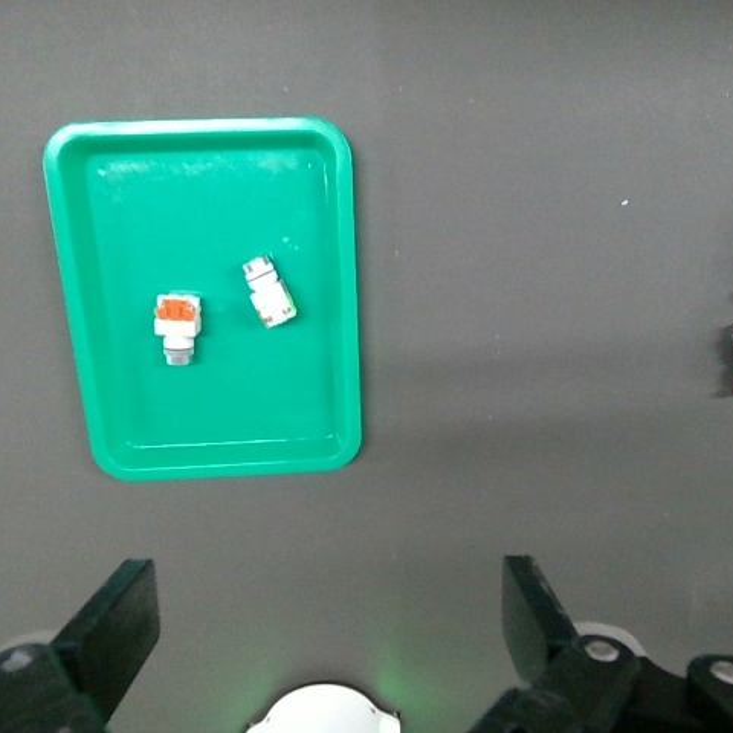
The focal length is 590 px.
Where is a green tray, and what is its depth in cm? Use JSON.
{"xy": [162, 206], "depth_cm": 54.3}
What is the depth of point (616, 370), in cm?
61.9
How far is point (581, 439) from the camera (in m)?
0.639
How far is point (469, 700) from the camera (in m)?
0.728
